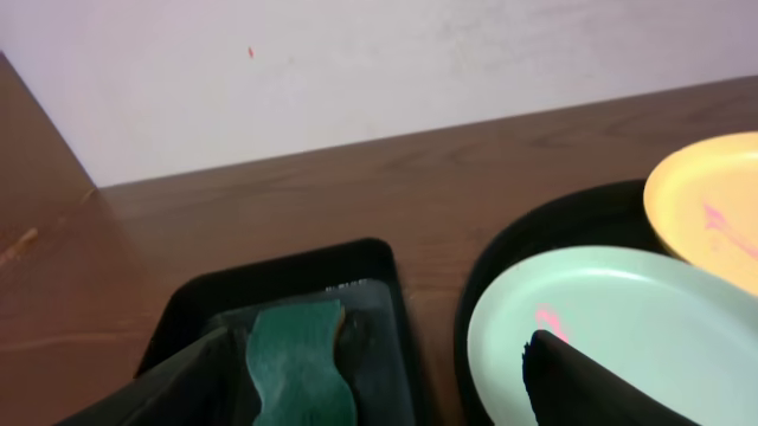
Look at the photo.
Input: Which is nearer the fingertip pads, the green sponge at (303, 389) or the round tray at (593, 218)?
Output: The green sponge
Input: how far is the yellow plate at (701, 187) in front of gripper along the direction its pointing
Output: 23.4 centimeters
Input: Side offset from my fingertips to the yellow plate at (701, 187)?
Output: Right 27.6 centimeters
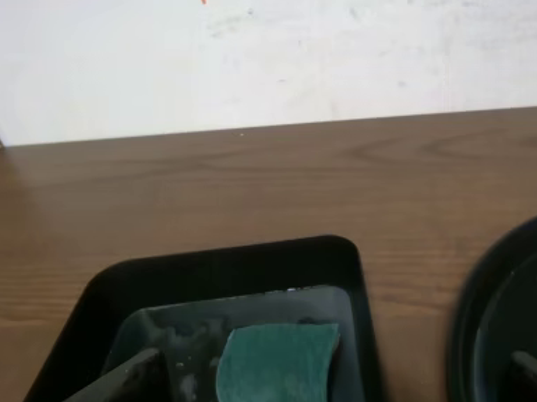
Input: how far is the green sponge at (278, 355) in front of gripper along the direction its pointing
Output: 12.2 centimeters
Input: Side offset from my fingertips to the green sponge at (278, 355)?
Output: Left 3.1 centimeters
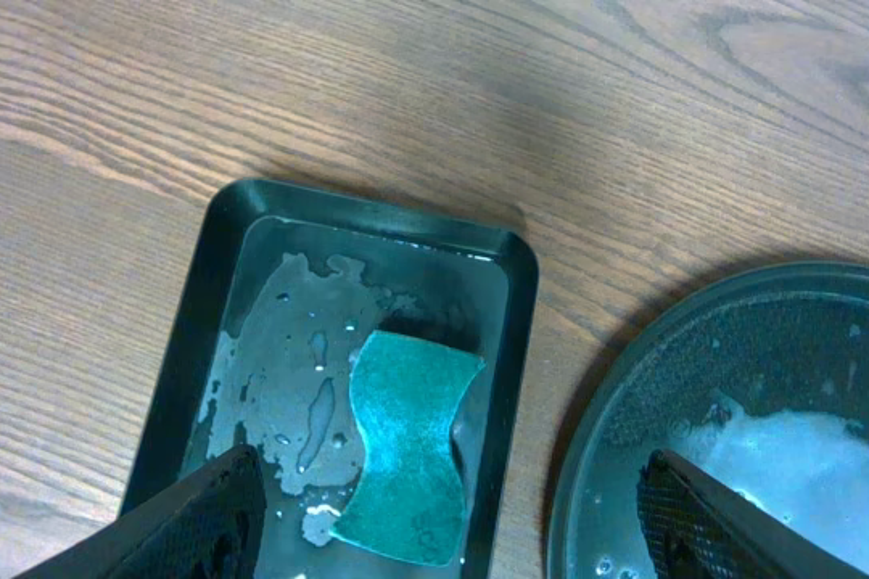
Input: how far is the tray at (322, 266) in front of gripper along the direction its pointing
Output: 22.6 centimeters
Input: Side offset from my fingertips to the green sponge at (401, 520)?
Output: Left 2.6 centimeters
